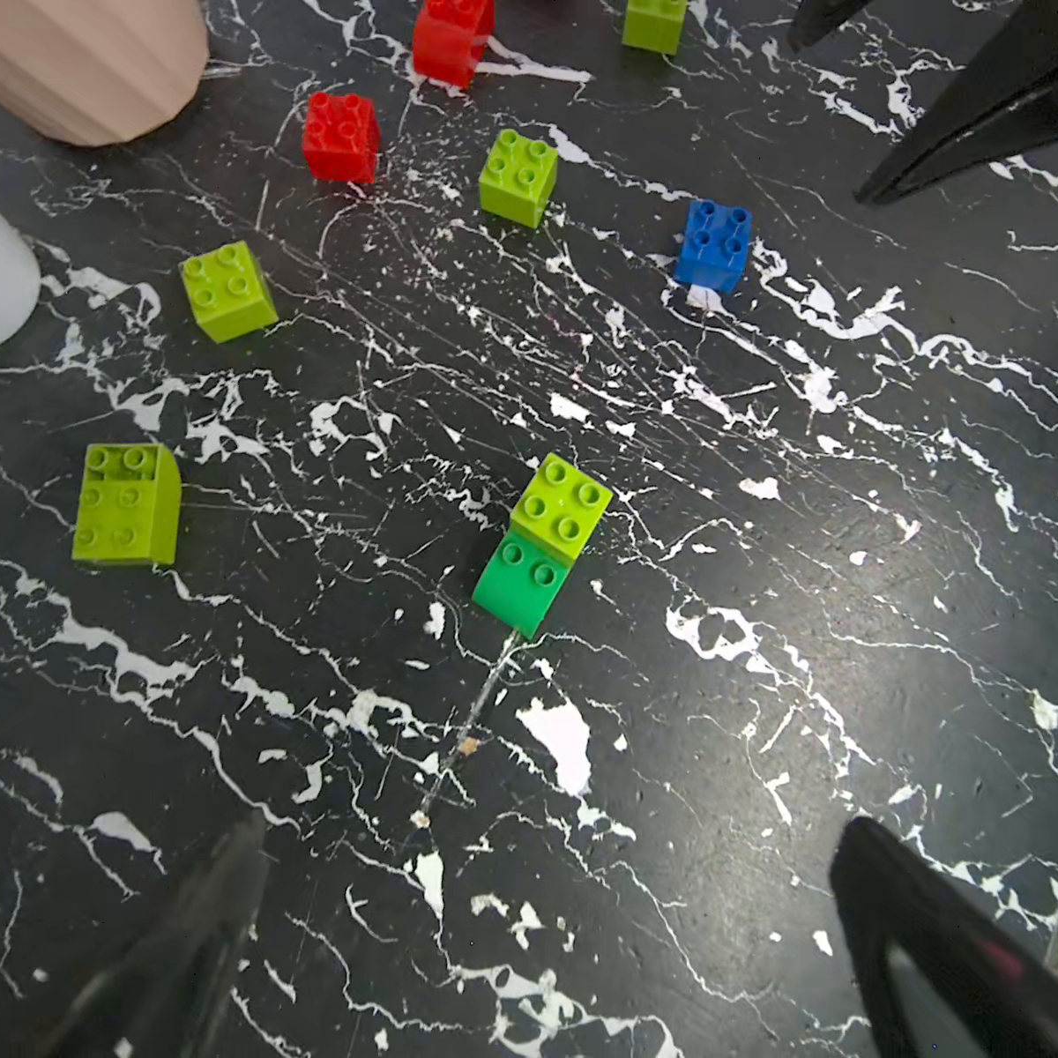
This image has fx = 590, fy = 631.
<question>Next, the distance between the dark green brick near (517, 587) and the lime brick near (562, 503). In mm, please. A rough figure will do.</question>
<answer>Around 40 mm</answer>
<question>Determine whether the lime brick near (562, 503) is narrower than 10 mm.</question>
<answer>No</answer>
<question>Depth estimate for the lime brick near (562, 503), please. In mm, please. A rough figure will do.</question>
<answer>Around 241 mm</answer>
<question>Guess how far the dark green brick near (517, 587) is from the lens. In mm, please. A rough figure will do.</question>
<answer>Around 253 mm</answer>
